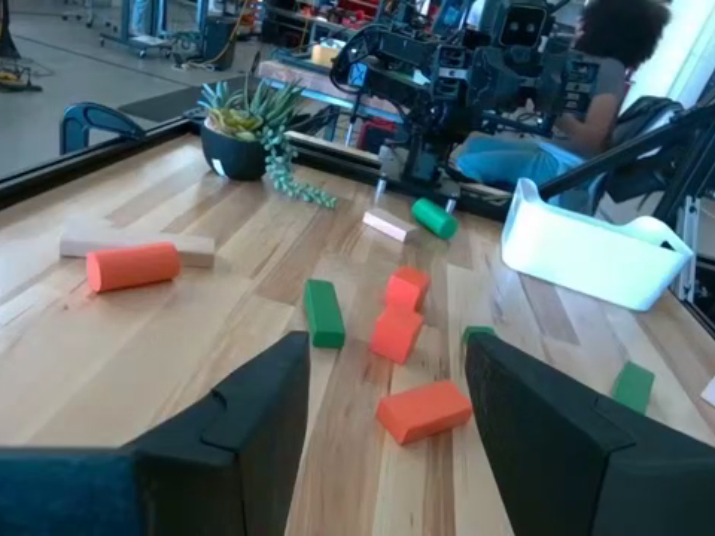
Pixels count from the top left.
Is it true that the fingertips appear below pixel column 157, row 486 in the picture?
no
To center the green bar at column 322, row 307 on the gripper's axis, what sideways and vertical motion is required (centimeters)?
left by 3.5 cm; down by 10.3 cm
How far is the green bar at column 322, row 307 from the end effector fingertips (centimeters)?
28.1 cm
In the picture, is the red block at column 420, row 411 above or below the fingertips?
below
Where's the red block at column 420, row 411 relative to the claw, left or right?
right
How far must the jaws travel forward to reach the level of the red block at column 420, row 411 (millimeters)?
164 mm
